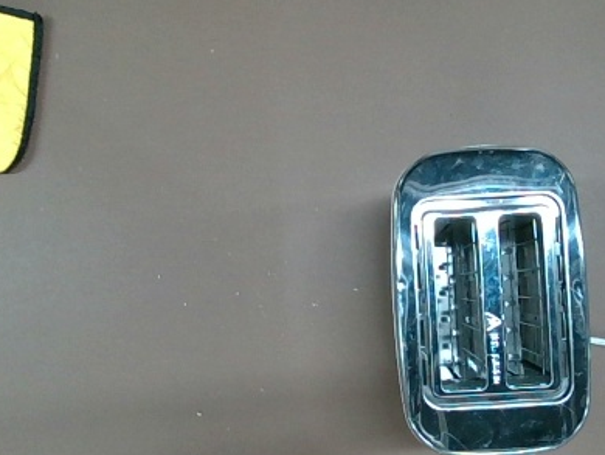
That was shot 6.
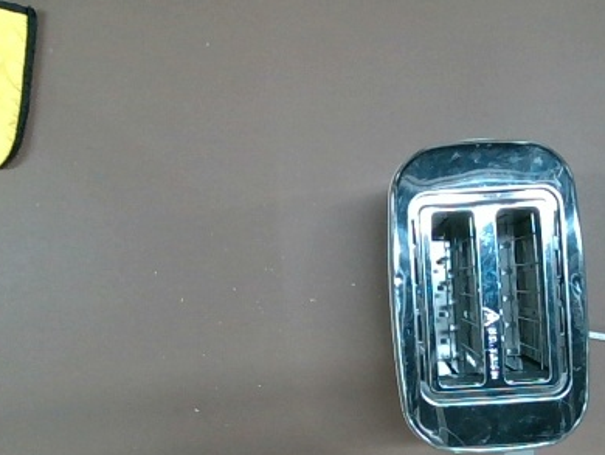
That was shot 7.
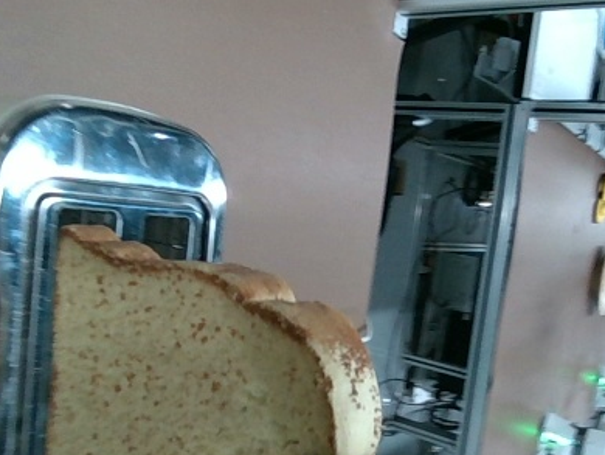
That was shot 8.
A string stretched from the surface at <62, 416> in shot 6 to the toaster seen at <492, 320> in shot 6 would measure 490 mm.
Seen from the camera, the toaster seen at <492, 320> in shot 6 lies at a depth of 464 mm.
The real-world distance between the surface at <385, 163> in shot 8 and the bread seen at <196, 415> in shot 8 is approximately 747 mm.
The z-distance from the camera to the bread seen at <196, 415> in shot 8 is 177 mm.
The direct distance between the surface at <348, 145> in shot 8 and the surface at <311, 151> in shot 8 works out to 77 mm.
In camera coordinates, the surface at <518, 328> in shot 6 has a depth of 486 mm.
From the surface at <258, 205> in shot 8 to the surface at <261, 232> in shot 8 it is 31 mm.
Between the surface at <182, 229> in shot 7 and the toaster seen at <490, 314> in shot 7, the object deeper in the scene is the surface at <182, 229> in shot 7.
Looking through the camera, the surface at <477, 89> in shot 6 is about 656 mm away.
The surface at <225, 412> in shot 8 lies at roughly 170 mm from the camera.
